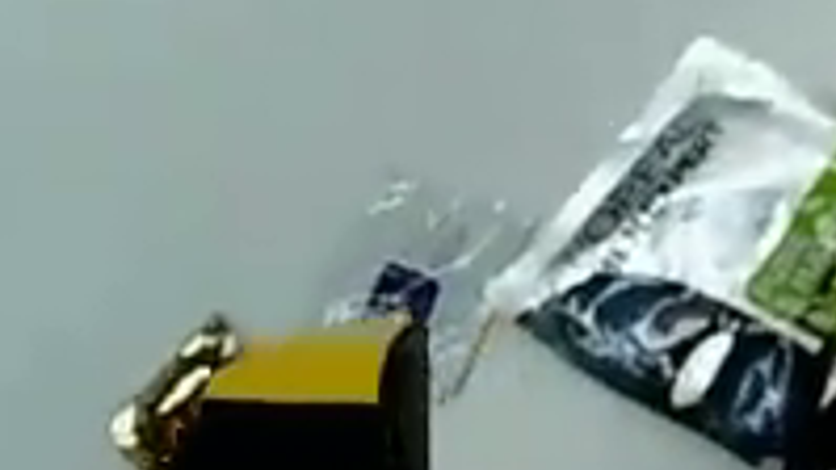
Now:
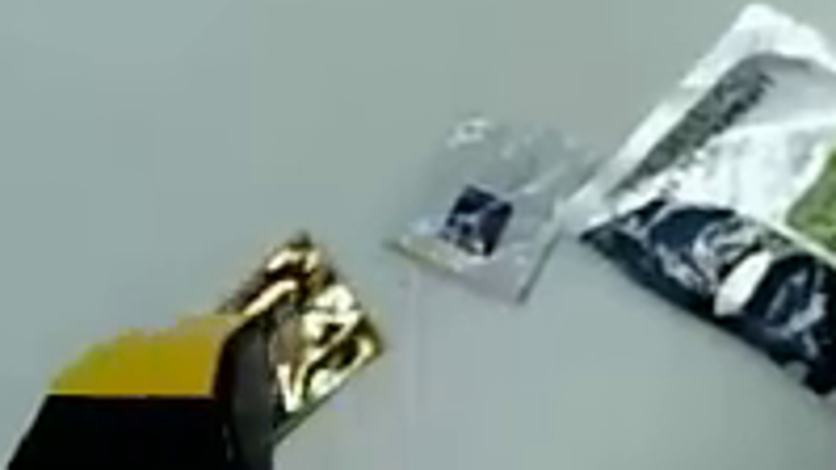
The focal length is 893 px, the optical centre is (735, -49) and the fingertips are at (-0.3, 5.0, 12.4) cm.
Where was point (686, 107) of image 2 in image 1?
[628, 163]
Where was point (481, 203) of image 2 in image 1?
[404, 281]
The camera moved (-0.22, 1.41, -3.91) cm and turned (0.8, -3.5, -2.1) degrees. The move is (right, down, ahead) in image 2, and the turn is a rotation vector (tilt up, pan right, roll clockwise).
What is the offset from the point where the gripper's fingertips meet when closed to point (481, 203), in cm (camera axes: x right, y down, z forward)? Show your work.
In image 1: (404, 281)
Lens distortion: too large to triangulate
Depth ≈ 29.6 cm
Right of the camera ≈ -8.9 cm
Down from the camera ≈ 8.9 cm
From the fingertips = (right, down, depth) - fingertips = (-8.9, 8.9, 29.6) - (-0.3, 5.0, 12.4) = (-8.6, 3.9, 17.2) cm
Is that point where the fingertips would close? no
